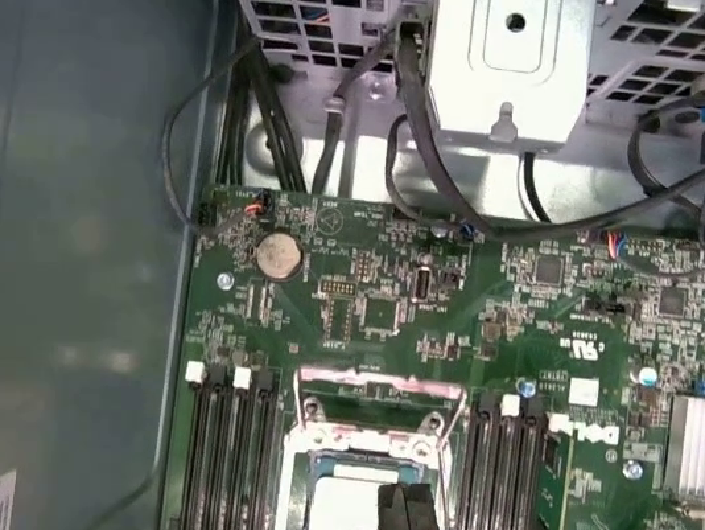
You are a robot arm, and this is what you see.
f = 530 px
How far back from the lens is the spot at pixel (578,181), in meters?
Around 0.252 meters.
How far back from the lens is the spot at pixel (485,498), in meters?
Around 0.228 meters.
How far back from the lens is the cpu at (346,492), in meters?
Around 0.226 meters.
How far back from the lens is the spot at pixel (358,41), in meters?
Around 0.227 meters.
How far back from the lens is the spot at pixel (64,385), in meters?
Around 0.157 meters.
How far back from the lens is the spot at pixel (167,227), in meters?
Around 0.220 meters.
